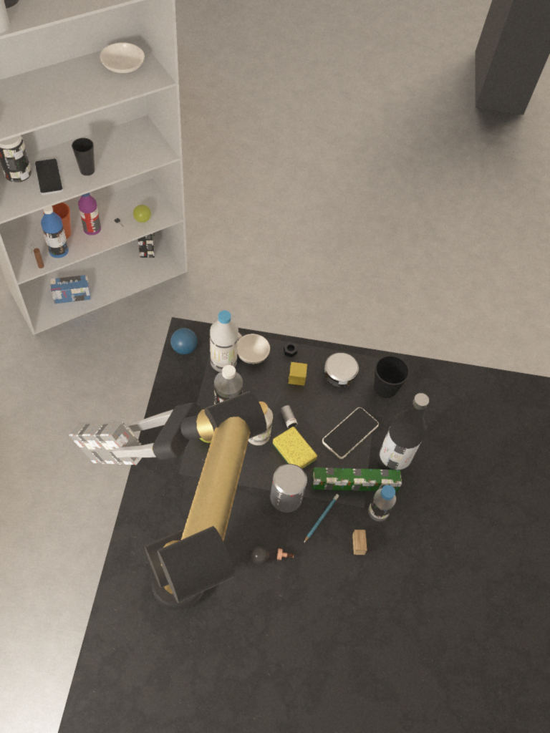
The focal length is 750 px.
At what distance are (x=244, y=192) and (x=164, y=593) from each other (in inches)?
83.48

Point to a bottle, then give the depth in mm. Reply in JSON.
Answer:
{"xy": [404, 437], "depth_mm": 1612}

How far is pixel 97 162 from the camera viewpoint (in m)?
2.475

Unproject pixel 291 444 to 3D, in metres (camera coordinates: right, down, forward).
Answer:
(0.038, 0.185, 1.767)

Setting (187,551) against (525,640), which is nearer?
(187,551)

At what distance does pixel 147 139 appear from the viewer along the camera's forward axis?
2551 millimetres

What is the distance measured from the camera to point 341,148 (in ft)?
11.396

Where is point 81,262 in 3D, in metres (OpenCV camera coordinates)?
(-0.772, -0.417, 2.998)

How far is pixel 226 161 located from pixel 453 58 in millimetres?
1436

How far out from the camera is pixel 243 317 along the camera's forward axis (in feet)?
9.570

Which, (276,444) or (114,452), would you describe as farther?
(276,444)

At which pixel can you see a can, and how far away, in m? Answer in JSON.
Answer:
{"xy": [288, 487], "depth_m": 1.618}

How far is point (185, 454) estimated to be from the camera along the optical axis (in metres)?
1.764

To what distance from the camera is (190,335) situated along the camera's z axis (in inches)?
73.70

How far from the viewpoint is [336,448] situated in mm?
1791

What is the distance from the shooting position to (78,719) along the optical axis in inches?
57.07

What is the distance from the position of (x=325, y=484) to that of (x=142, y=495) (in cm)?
41.7

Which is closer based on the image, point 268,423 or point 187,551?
point 187,551

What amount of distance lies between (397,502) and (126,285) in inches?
63.76
